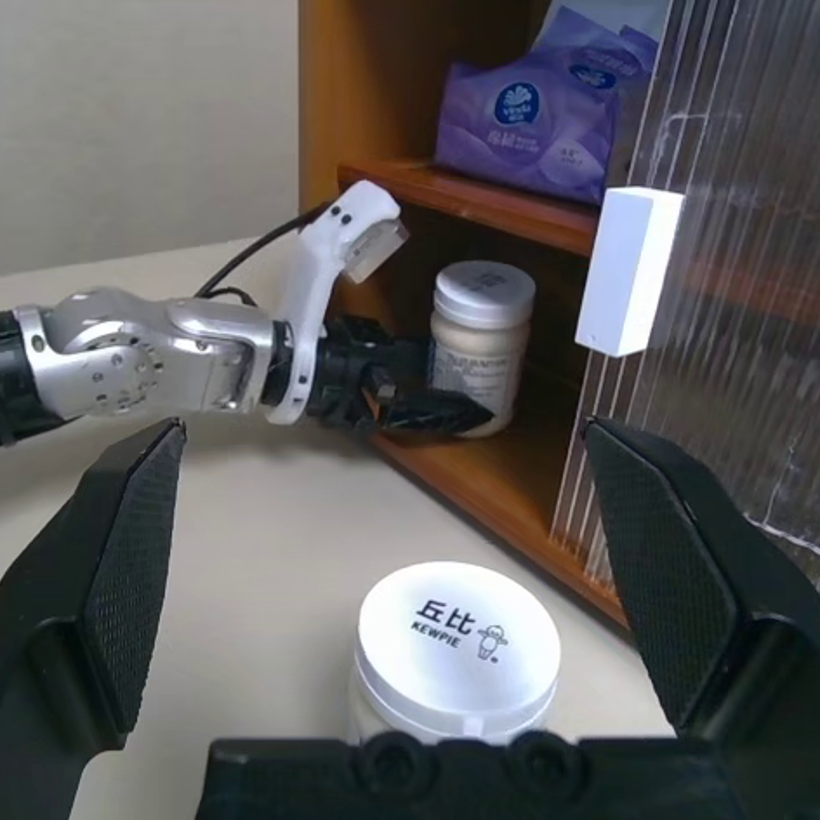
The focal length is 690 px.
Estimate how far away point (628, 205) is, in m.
0.223
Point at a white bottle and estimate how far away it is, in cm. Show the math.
Location: (483, 297)
Endpoints: (435, 343), (523, 355)
Size in the image = sqrt((523 - 435)**2 + (355 - 343)**2) = 89 px
Real size ~ 4.7 cm
Distance from the camera = focal length * real size / size in the image = 690 * 4.7 / 89 = 36.4 cm
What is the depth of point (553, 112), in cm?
30.7
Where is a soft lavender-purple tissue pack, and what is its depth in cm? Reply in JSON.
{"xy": [530, 124], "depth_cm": 31.7}
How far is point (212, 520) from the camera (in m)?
0.363
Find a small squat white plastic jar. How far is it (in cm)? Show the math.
Location: (456, 655)
Endpoints: (356, 650), (559, 655)
Size in the image = sqrt((559 - 356)**2 + (655 - 650)**2) = 203 px
Real size ~ 5.4 cm
Distance from the camera = focal length * real size / size in the image = 690 * 5.4 / 203 = 18.4 cm
